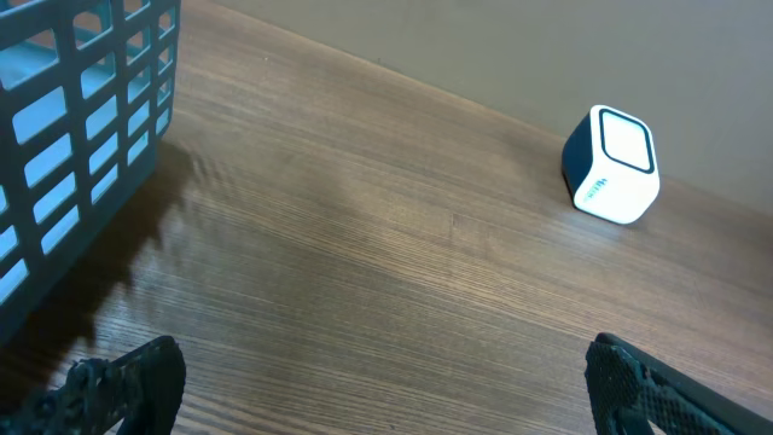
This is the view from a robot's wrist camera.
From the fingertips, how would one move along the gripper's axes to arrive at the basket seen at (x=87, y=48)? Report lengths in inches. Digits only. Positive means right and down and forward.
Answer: -4.8, -2.5, +4.0
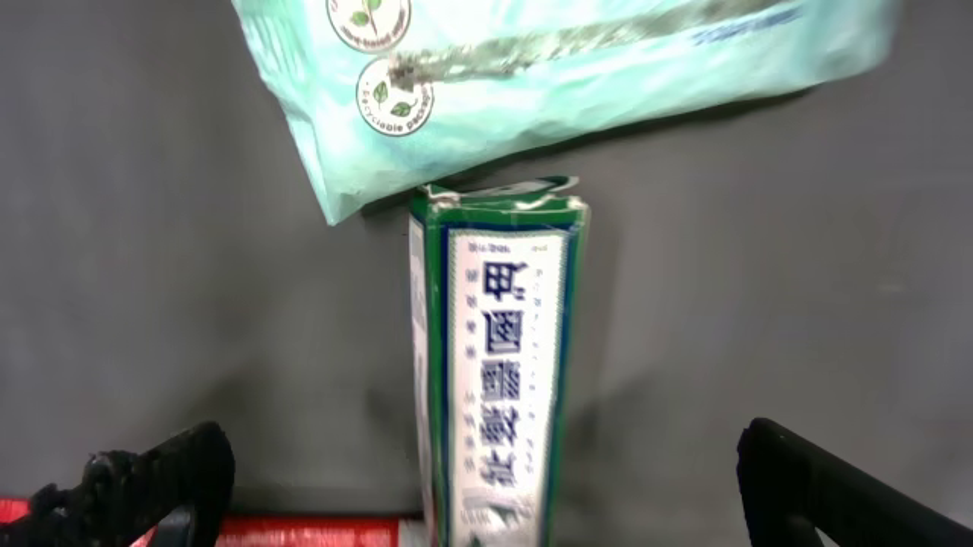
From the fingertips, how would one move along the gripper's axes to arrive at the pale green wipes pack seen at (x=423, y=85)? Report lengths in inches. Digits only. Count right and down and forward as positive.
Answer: -0.4, -2.5, +1.1
